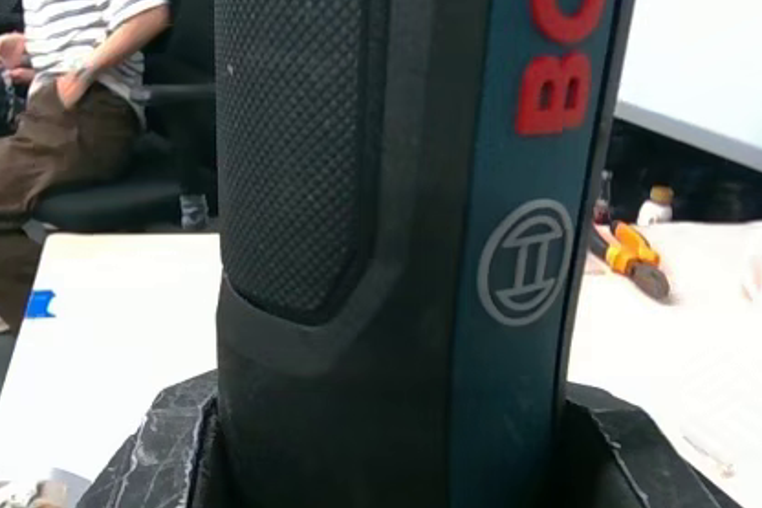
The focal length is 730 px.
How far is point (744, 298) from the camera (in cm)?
59.4
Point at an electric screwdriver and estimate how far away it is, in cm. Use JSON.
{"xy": [420, 32], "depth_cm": 5.4}
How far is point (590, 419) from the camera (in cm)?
7.3
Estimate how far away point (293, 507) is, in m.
0.07
